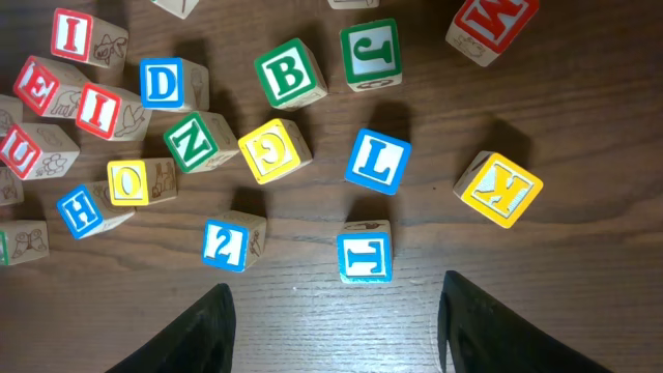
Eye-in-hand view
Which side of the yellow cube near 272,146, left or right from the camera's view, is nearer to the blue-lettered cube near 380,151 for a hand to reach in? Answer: right
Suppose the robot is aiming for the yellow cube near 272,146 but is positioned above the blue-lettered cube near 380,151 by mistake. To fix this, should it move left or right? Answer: left
